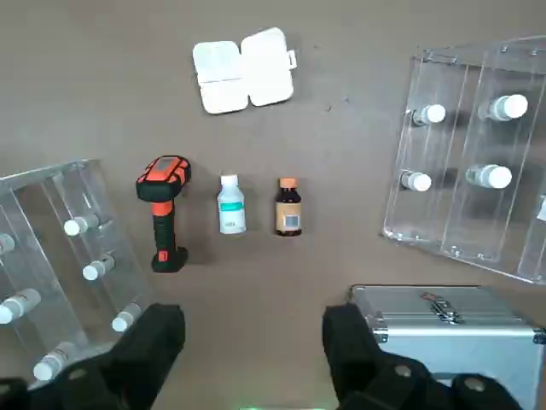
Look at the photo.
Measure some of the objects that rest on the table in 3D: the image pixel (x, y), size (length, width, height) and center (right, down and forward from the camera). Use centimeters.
- black orange handheld scanner: [164, 178]; [18.7, 6.6, 9.2]; [-17.8, 1.3, 55.8] cm
- brown glass bottle: [288, 201]; [9.7, 4.0, 4.2]; [2.6, 0.1, 57.3] cm

